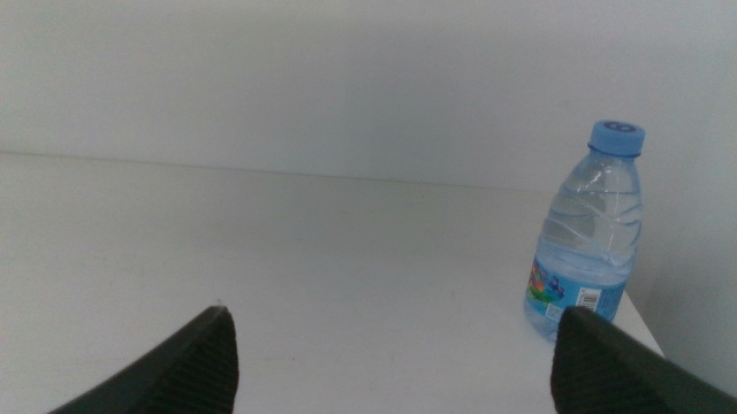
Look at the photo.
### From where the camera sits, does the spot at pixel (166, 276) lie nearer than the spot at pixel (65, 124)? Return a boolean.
True

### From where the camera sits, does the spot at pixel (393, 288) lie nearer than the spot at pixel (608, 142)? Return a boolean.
False

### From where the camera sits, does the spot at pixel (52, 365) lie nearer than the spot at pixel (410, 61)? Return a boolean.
True

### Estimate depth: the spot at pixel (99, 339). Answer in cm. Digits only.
37.0

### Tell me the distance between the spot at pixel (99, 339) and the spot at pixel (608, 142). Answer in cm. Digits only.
37.0

